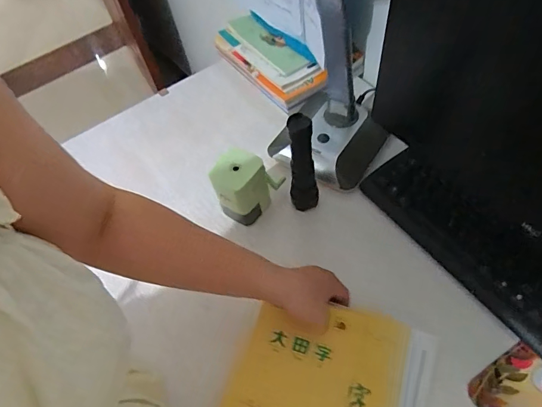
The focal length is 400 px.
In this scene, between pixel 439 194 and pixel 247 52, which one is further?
pixel 247 52

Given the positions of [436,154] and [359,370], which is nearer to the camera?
[359,370]

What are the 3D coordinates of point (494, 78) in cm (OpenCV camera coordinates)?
(27.7, -15.5, 49.9)

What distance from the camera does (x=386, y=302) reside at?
54.5 centimetres

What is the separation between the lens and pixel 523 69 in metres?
0.473

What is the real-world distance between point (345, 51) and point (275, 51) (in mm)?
278

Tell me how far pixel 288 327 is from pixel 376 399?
129 mm

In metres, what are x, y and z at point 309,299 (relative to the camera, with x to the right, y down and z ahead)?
(0.043, 0.105, 0.443)

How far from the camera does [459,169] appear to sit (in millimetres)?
593

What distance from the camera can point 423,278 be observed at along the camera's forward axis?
550 mm

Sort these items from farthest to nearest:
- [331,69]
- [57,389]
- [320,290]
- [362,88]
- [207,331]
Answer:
[362,88], [331,69], [207,331], [320,290], [57,389]

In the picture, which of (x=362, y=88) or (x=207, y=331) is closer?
(x=207, y=331)

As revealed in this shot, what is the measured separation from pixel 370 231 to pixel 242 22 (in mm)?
529

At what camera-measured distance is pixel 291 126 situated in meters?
0.506

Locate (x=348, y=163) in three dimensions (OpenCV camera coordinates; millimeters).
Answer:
(122, -63, 635)

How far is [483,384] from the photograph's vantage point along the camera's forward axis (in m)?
0.469

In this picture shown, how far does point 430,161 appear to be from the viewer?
2.000 feet

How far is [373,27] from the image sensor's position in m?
0.677

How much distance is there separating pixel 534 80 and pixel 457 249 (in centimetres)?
22.9

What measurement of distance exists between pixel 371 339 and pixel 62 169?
0.382 m

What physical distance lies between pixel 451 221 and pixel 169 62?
5.306ft

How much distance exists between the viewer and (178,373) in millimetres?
498

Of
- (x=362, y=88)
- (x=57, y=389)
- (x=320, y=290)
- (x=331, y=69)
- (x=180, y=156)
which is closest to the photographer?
(x=57, y=389)
